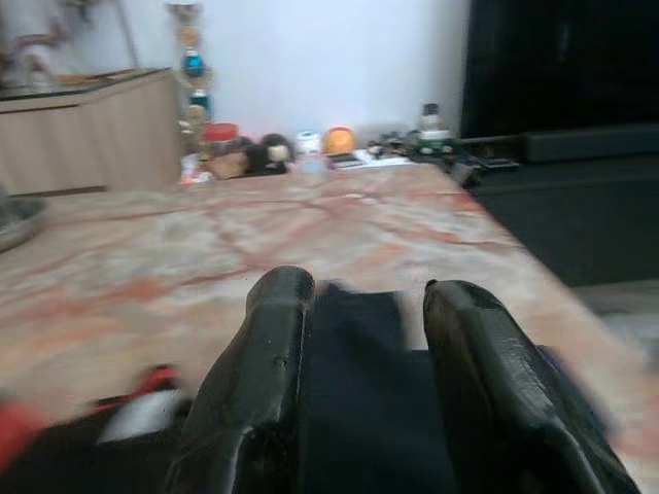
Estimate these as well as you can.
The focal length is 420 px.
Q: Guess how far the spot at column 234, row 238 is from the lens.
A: Around 53.7cm.
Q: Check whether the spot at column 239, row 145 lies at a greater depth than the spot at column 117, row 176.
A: yes
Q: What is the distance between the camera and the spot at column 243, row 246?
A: About 51.3cm from the camera.
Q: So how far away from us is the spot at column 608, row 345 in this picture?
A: Roughly 32.0cm from the viewpoint.
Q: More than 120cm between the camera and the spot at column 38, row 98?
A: no
